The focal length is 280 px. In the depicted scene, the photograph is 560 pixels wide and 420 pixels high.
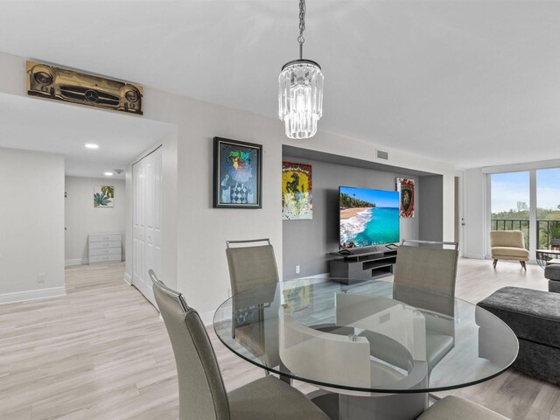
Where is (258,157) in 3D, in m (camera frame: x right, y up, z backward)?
(-0.25, 0.62, -3.37)

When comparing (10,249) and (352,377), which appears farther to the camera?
(10,249)

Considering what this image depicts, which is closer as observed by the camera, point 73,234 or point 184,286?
point 184,286

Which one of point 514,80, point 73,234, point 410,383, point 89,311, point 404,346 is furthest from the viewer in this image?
point 73,234

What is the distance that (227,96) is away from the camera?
2943mm

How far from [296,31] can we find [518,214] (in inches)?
300

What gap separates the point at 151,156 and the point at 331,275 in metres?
3.33

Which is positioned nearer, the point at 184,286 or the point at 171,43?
the point at 171,43

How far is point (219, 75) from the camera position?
2.49 metres

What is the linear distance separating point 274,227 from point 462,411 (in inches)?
106

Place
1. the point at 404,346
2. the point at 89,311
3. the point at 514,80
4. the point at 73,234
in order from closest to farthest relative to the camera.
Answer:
the point at 404,346
the point at 514,80
the point at 89,311
the point at 73,234

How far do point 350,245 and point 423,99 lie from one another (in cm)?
263

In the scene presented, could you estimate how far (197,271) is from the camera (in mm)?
2990

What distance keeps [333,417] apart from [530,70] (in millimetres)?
3043

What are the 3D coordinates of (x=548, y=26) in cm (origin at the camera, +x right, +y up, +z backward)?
(171, 117, -182)

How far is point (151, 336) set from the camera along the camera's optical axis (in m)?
2.76

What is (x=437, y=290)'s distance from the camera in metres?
2.06

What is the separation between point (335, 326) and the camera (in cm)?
162

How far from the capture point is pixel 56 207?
4.18m

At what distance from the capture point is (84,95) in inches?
95.2

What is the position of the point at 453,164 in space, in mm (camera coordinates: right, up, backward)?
(4204, 1112, -6891)

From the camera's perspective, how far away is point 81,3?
163 centimetres

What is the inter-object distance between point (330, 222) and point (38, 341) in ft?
13.1
